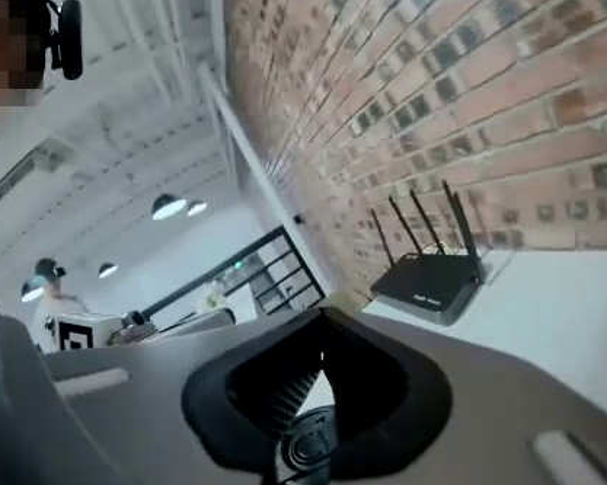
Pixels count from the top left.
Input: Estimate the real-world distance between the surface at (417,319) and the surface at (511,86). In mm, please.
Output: Straight line: 482 mm.
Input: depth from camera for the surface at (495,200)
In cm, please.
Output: 35.8 cm, roughly.
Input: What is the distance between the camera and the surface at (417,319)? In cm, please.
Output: I'd say 43.3 cm.
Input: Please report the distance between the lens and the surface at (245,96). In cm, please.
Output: It's 134.2 cm away.
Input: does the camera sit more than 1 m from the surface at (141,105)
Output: Yes.
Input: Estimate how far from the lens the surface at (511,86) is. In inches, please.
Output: 7.9 in or so.
